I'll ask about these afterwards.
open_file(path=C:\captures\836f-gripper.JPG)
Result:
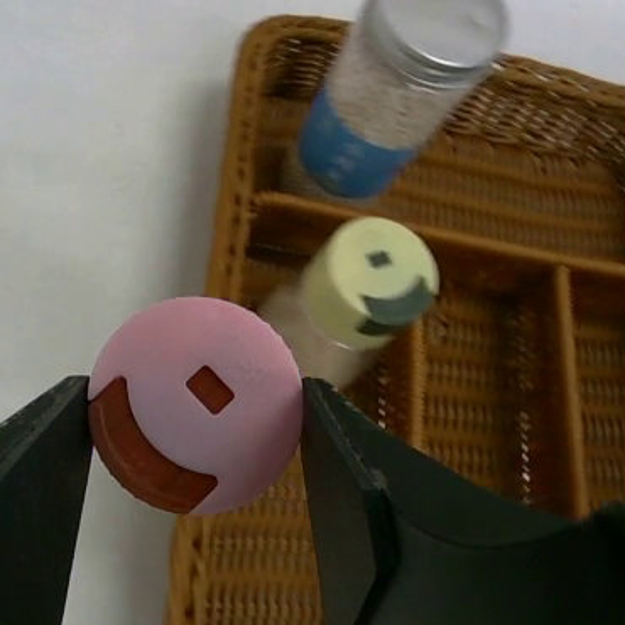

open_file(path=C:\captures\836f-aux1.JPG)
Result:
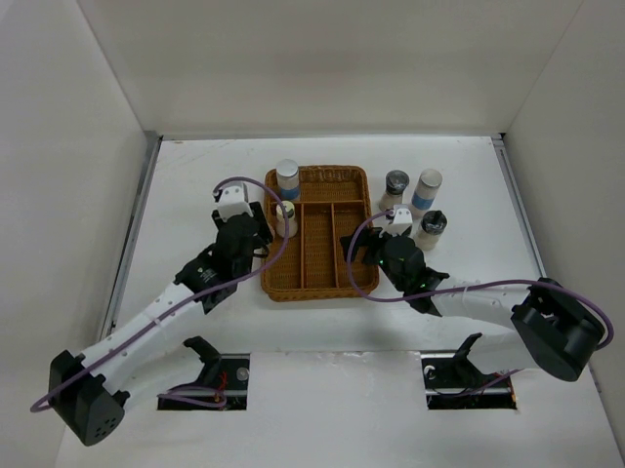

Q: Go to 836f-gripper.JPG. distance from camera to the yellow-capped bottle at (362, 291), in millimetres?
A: I'd say 261 mm.
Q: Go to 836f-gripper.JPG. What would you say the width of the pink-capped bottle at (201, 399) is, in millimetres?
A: Close to 44 mm.
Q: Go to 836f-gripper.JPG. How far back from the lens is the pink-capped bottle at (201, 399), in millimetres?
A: Somewhere near 136 mm.
